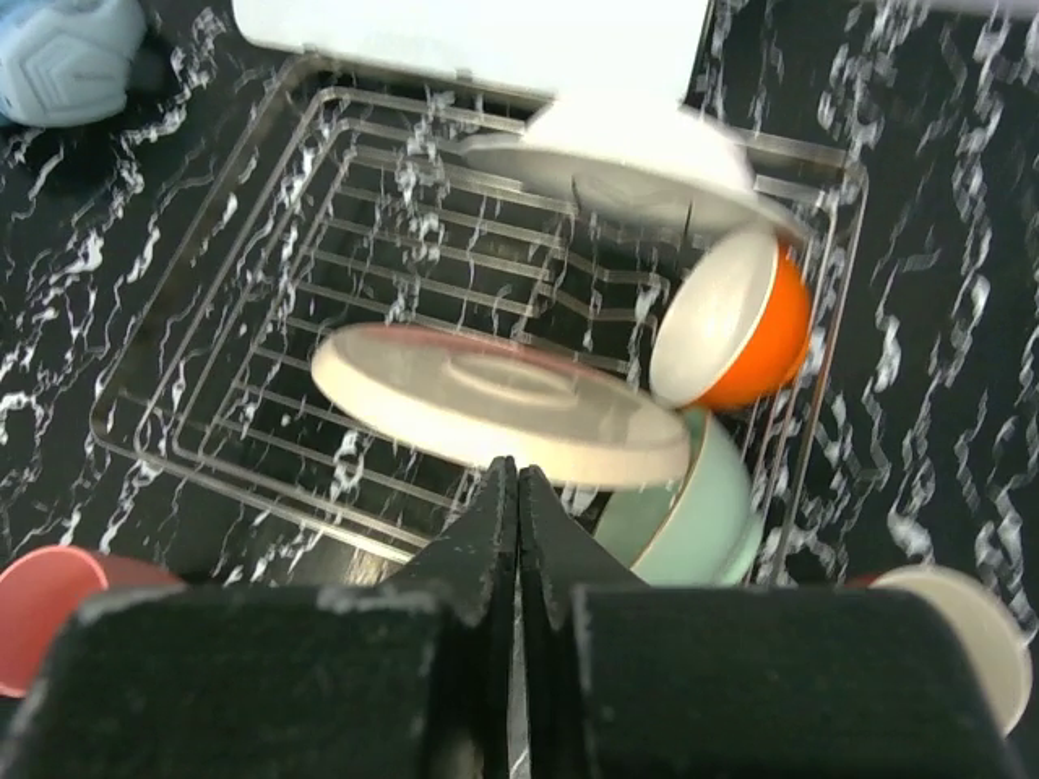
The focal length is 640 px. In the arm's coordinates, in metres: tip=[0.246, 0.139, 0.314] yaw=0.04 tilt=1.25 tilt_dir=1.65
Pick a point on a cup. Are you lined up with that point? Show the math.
Cup: pixel (44, 585)
Where the gripper would land if lowered straight down: (579, 586)
Error right in the picture ≈ -0.311 m
Error up in the picture ≈ -0.003 m
Picture right, in the arm's axes = (cos(yaw), sin(yaw)) = (cos(0.04), sin(0.04)) = (0.999, 0.040)
Picture up, in the arm's axes = (-sin(yaw), cos(yaw)) = (-0.040, 0.999)
Move = error right · picture right + error up · picture up = -0.311 · (0.999, 0.040) + (-0.003) · (-0.040, 0.999) = (-0.311, -0.015) m
New position = tip + move = (0.246, 0.139) + (-0.311, -0.015) = (-0.065, 0.124) m
Distance to move = √((-0.311)² + (-0.015)²) = 0.311 m
Lined up (within 0.02 m)? 0.311 ≥ 0.02, so no
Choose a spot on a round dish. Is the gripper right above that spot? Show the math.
Round dish: pixel (471, 401)
Where the gripper would land if lowered straight down: (579, 586)
Error right in the picture ≈ -0.036 m
Error up in the picture ≈ 0.064 m
Picture right, in the arm's axes = (cos(yaw), sin(yaw)) = (cos(0.04), sin(0.04)) = (0.999, 0.040)
Picture up, in the arm's axes = (-sin(yaw), cos(yaw)) = (-0.040, 0.999)
Move = error right · picture right + error up · picture up = -0.036 · (0.999, 0.040) + 0.064 · (-0.040, 0.999) = (-0.039, 0.062) m
New position = tip + move = (0.246, 0.139) + (-0.039, 0.062) = (0.207, 0.201) m
Distance to move = √((-0.039)² + 0.062²) = 0.073 m
Lined up (within 0.02 m)? 0.073 ≥ 0.02, so no
